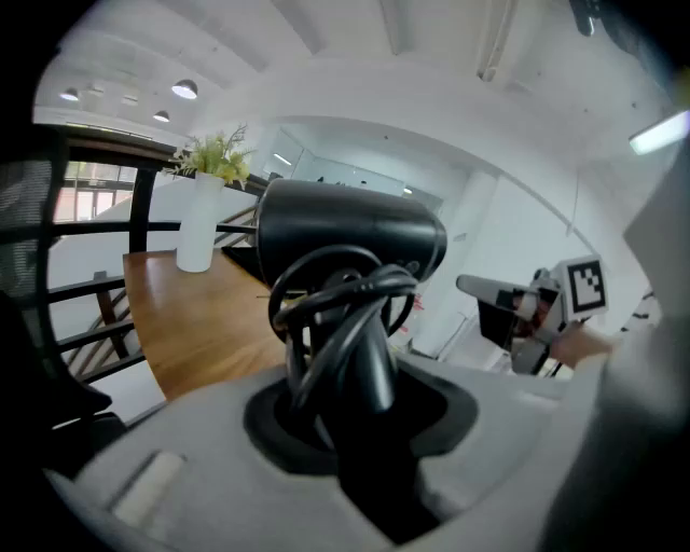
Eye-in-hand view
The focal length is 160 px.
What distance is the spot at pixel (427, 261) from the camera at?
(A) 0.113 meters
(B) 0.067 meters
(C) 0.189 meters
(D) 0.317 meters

A

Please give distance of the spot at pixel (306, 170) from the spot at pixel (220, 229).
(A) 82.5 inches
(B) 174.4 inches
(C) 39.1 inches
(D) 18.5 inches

B

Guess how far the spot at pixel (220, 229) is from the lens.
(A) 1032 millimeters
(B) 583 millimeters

B

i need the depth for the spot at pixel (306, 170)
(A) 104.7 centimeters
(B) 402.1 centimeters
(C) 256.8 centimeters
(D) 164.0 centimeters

B

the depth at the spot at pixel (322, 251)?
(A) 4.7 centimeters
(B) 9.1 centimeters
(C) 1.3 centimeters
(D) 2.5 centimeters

B

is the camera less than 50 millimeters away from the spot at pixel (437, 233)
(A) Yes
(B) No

B

